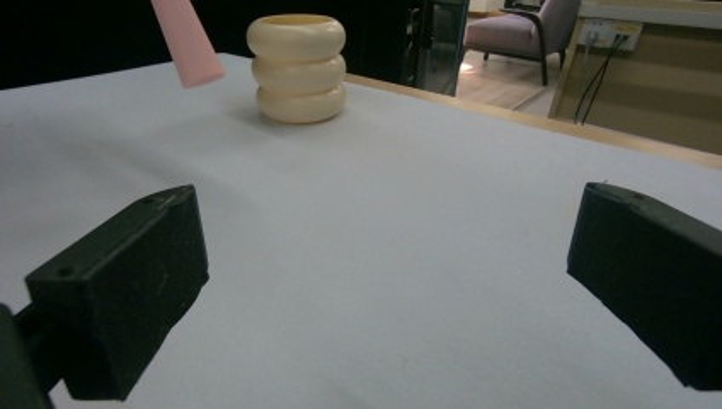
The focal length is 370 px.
- For the spot at x=499, y=70 and the spot at x=263, y=220, how much farther from the camera is the first? Answer in a sentence.
- Depth difference is 3282 mm.
